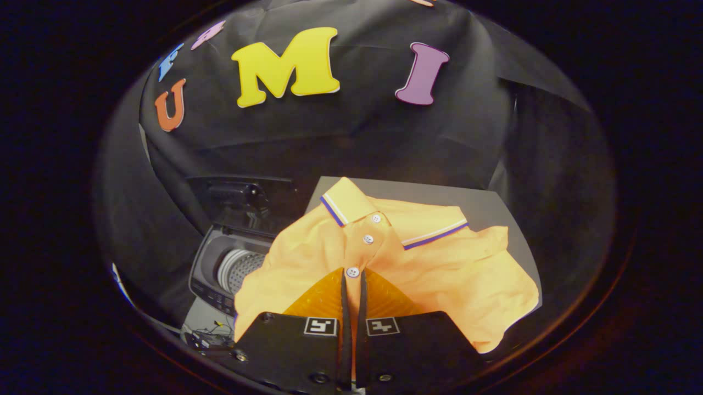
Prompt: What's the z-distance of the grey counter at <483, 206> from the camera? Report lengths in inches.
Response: Around 10.1 in.

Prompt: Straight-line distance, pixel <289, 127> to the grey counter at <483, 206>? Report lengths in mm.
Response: Around 613 mm.

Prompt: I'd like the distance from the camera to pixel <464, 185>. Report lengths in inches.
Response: Around 24.2 in.

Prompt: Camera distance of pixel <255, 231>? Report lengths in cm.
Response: Around 42.7 cm.

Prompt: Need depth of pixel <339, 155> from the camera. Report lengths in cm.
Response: Around 63.7 cm.

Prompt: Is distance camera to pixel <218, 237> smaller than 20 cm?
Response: No.

